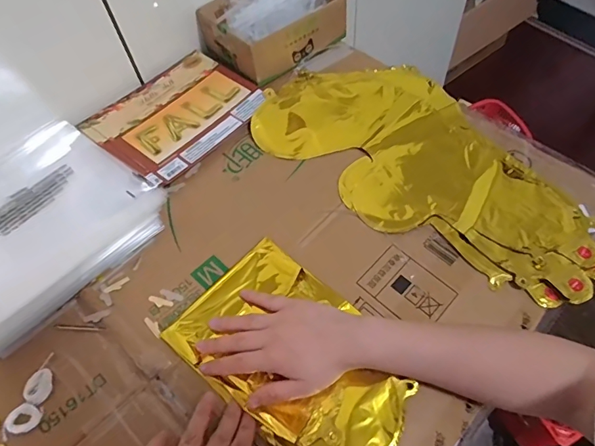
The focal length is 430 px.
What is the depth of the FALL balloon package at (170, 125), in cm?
58.7
